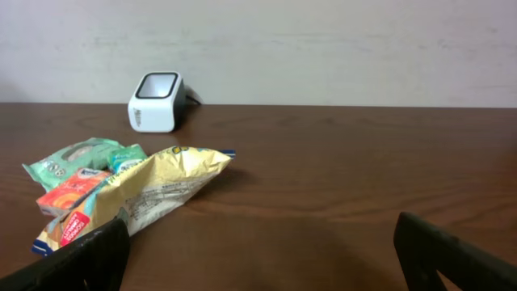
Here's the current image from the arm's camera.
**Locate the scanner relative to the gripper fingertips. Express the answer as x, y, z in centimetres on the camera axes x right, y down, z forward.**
(-18.4, -11.2, 38.7)

